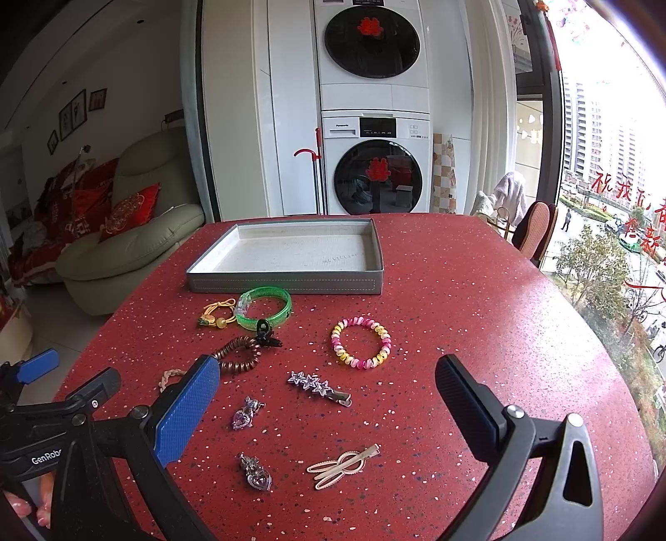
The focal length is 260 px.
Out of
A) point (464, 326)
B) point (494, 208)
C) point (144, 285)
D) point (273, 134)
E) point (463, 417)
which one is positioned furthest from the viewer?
point (273, 134)

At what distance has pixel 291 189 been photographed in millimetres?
1416

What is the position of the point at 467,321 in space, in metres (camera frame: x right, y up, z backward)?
(0.175, -0.046, -0.280)

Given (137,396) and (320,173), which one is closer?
(137,396)

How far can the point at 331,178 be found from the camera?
132.7 centimetres

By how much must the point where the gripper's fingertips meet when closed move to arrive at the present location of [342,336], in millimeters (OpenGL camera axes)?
(17, -21, -150)

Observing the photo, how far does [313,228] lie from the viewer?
51.3 centimetres

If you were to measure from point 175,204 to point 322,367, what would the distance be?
1487 mm

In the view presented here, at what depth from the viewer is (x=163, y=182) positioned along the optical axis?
1292 millimetres

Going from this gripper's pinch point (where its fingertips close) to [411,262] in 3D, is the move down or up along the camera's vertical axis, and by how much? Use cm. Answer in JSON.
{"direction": "up", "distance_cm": 7.2}

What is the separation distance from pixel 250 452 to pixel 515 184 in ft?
3.667

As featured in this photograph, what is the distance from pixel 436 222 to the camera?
1.846ft

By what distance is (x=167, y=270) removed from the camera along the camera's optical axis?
45.1 centimetres

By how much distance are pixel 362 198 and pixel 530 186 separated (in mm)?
1444

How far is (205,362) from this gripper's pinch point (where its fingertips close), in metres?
0.061

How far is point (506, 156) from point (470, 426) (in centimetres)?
129.2

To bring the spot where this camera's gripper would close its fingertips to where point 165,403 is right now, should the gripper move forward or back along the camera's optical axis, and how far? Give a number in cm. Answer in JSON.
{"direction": "back", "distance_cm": 6.1}

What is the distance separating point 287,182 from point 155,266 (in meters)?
0.857

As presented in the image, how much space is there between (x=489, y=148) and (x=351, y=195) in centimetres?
81.1

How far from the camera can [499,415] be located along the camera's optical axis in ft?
0.197

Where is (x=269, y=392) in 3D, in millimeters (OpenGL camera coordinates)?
(-52, -101, -220)

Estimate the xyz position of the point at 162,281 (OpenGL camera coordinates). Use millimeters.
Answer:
(-313, 6, -418)

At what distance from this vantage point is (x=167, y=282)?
0.411 m

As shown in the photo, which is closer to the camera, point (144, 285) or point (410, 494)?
point (410, 494)

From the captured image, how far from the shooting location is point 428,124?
1109 millimetres

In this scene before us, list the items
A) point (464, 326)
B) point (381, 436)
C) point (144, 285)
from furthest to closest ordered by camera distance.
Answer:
point (144, 285), point (464, 326), point (381, 436)

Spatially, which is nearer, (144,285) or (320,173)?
(144,285)
